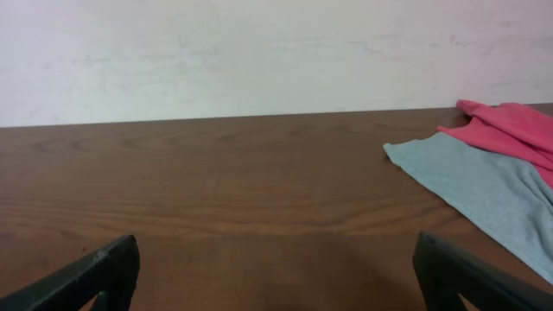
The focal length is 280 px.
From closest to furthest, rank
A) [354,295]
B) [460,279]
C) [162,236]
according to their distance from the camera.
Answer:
[460,279] → [354,295] → [162,236]

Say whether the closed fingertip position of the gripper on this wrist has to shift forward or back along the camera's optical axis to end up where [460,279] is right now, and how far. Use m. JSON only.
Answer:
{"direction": "back", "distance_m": 0.025}

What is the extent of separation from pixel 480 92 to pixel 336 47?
1.031 feet

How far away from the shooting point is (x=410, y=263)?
0.274 meters

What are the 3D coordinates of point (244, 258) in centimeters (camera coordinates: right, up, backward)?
(-3.0, -10.9, -29.2)

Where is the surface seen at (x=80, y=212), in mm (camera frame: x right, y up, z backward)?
(-259, -79, -373)

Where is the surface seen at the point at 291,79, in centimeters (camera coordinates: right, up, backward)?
(3.6, 15.5, -57.8)

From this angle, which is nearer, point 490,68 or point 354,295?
point 354,295

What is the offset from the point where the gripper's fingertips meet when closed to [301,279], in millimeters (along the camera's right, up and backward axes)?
(26, -85, -173)

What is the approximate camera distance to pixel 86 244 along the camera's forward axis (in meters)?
0.324

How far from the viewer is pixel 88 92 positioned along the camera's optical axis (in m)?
0.617

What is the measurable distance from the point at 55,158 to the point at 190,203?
12.78 inches

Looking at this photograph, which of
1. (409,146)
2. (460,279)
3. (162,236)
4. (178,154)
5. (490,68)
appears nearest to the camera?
(460,279)

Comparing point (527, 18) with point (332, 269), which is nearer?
point (332, 269)

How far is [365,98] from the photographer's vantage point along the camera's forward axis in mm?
590

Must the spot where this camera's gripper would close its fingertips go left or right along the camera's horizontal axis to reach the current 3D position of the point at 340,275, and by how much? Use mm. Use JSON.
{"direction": "right", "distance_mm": 65}

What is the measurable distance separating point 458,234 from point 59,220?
48.5 centimetres

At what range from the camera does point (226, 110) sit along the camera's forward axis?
0.622m

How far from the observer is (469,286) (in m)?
0.066

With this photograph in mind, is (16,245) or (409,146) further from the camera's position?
(409,146)

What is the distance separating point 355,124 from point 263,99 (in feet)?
0.651

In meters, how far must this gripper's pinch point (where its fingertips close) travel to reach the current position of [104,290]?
0.052

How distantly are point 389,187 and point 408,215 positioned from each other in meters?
0.056

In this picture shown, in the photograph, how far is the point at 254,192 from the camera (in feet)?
1.272

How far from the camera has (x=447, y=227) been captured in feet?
1.020

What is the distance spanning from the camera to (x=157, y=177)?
0.434 m

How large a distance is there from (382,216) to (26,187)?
52.7 cm
